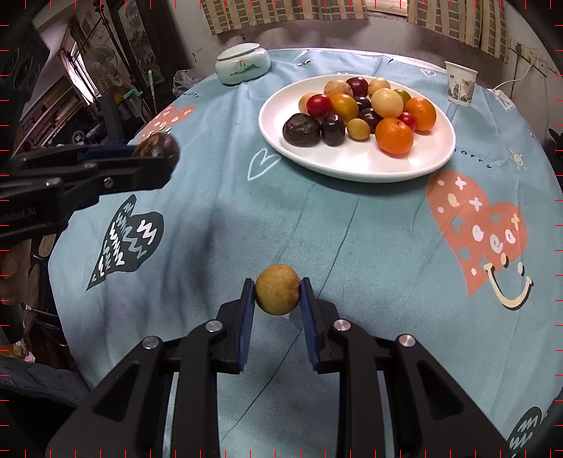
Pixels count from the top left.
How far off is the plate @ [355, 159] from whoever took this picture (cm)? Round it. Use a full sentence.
Seen from the camera, the plate @ [355, 159] lies at a depth of 21 centimetres.

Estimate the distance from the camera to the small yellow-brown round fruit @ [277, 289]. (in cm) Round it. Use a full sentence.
The small yellow-brown round fruit @ [277, 289] lies at roughly 11 centimetres from the camera.

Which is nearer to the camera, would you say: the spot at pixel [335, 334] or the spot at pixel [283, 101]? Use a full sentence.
Checking the spot at pixel [335, 334] against the spot at pixel [283, 101], the one with less depth is the spot at pixel [335, 334].

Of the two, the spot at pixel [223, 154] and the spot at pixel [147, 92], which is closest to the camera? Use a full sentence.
Between the spot at pixel [223, 154] and the spot at pixel [147, 92], the one more in the foreground is the spot at pixel [223, 154].

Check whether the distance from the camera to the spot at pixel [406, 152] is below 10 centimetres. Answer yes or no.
No.

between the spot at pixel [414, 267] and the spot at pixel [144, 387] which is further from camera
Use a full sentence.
Comparing the spot at pixel [144, 387] and the spot at pixel [414, 267], the more distant object is the spot at pixel [414, 267].

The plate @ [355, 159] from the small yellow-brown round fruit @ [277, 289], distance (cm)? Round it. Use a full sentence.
The small yellow-brown round fruit @ [277, 289] lies at a distance from the plate @ [355, 159] of about 17 centimetres.

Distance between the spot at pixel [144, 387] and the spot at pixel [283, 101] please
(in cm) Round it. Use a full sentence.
The vector from the spot at pixel [144, 387] to the spot at pixel [283, 101] has a length of 34 centimetres.

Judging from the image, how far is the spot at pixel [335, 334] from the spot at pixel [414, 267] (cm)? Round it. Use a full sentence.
The straight-line distance between the spot at pixel [335, 334] and the spot at pixel [414, 267] is 12 centimetres.

